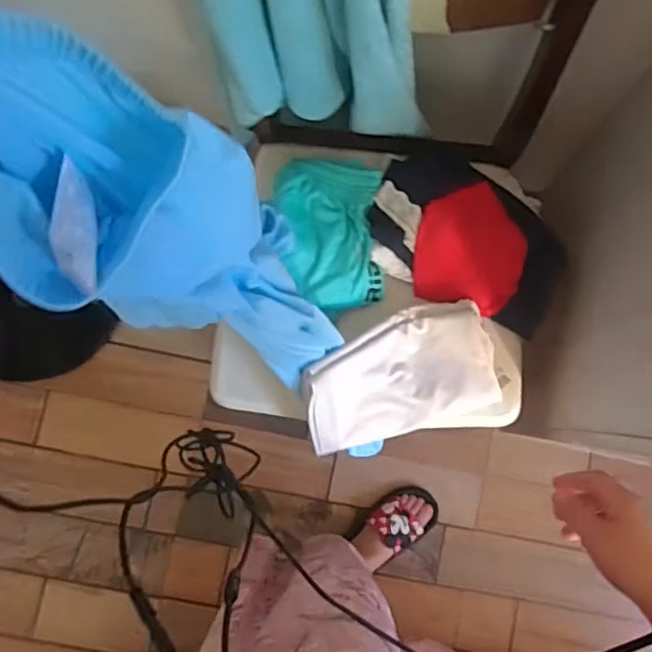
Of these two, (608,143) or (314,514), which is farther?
(314,514)

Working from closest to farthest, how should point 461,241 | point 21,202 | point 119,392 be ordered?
point 21,202, point 461,241, point 119,392

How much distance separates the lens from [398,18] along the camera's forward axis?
597mm

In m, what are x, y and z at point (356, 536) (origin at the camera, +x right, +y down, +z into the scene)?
(0.063, 0.420, 1.185)

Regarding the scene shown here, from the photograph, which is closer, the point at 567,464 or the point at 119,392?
the point at 567,464

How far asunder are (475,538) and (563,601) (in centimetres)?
20.5

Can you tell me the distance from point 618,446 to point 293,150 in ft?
1.95

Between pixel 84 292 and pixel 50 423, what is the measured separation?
1.01 m

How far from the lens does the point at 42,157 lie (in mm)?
386

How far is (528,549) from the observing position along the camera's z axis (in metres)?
1.17

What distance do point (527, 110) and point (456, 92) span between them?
0.735 ft

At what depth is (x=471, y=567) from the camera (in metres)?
1.18

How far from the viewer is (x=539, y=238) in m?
0.80

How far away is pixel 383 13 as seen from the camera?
1.912 ft

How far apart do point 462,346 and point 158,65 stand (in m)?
0.82

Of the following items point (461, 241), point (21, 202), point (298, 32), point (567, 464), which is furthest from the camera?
point (567, 464)

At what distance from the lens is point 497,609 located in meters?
1.20

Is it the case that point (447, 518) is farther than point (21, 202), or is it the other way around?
point (447, 518)

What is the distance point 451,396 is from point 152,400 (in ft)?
2.38

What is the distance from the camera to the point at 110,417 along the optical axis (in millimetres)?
1298

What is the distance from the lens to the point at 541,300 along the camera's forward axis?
2.757 feet

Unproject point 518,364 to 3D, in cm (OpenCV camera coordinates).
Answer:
(27.3, 5.5, 82.4)

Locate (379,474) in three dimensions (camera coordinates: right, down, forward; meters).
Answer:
(0.112, 0.305, 1.219)
